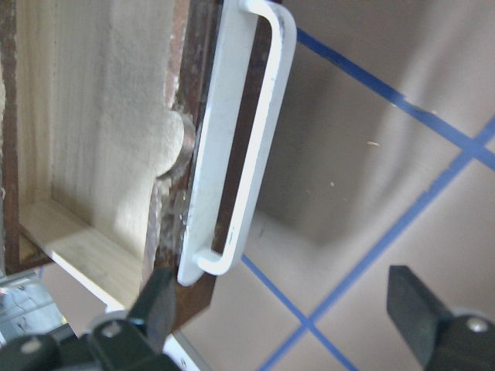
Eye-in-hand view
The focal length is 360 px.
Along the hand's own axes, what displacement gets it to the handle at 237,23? left 2.0 cm; up 11.2 cm; forward 4.4 cm
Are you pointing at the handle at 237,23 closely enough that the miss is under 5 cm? nope
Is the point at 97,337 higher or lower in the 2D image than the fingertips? lower
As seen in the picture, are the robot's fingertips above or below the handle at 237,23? below
